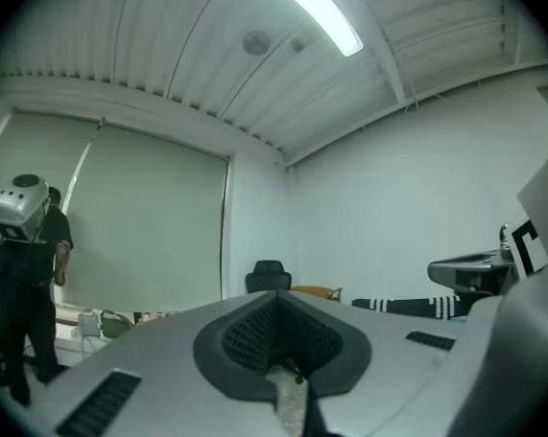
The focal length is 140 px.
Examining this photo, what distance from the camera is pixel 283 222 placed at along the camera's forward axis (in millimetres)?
2413

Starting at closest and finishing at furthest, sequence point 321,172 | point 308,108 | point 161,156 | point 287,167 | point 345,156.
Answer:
point 161,156 → point 308,108 → point 345,156 → point 321,172 → point 287,167

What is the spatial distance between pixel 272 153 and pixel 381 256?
2332 millimetres

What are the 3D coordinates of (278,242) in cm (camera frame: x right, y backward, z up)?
(7.4, -224.3, -38.4)

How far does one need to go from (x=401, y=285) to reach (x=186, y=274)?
2.463m

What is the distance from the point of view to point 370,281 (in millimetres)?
1494

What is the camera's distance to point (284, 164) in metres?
2.689

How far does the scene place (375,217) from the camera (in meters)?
1.605

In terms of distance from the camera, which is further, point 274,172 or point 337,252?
point 274,172

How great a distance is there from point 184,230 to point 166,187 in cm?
56.8

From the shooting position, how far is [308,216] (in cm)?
239.4

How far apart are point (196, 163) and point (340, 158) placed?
216.7 cm

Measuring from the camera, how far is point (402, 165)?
4.631ft

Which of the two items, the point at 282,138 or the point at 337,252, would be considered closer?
the point at 337,252

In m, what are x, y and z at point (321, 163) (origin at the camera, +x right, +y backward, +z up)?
(0.820, -2.388, 0.974)

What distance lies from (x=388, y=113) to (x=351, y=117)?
21.27 inches

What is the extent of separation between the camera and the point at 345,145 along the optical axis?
2.082 metres

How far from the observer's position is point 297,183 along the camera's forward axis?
8.913 ft

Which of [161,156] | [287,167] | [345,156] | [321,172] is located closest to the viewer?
[161,156]

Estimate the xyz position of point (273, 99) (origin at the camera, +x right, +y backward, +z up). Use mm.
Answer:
(-22, -1600, 1574)

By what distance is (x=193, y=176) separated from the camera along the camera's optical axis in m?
1.756

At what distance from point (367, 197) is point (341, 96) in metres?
1.441

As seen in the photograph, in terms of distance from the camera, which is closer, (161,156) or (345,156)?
(161,156)
